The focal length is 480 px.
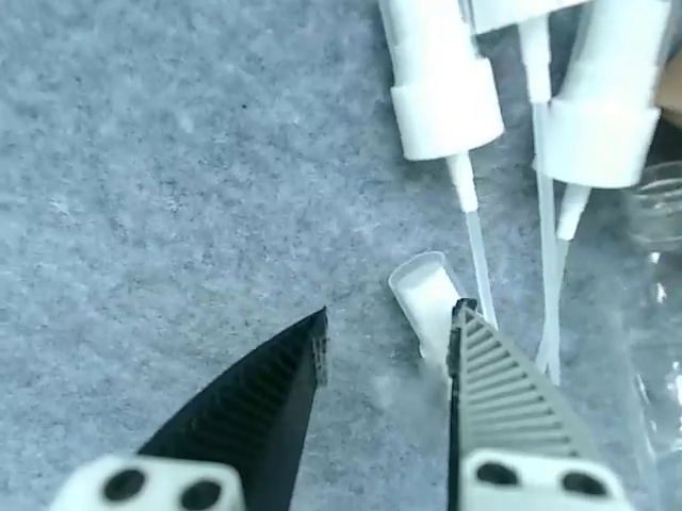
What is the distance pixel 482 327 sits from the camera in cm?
11.9

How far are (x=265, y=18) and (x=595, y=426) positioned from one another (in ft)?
0.54

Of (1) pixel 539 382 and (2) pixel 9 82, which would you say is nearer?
(1) pixel 539 382

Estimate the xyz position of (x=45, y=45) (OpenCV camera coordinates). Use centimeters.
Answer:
(-7.7, -5.5, 12.6)

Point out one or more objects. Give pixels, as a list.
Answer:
- small clear cap (423, 292)

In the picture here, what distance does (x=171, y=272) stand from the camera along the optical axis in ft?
0.51

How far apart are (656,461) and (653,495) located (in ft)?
0.06

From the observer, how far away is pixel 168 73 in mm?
126

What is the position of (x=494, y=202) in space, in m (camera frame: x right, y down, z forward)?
(0.042, -0.014, 0.132)

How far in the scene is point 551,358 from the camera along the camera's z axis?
0.15 metres

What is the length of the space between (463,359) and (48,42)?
0.13 meters

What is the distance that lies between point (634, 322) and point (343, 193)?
9.5 cm

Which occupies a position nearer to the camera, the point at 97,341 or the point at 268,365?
the point at 268,365

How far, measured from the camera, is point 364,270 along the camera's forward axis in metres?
0.15

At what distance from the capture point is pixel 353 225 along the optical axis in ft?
0.46

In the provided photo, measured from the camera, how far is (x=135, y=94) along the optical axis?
12.9 centimetres

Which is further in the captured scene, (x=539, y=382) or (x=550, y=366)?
(x=550, y=366)

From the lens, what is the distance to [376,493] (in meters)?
0.19
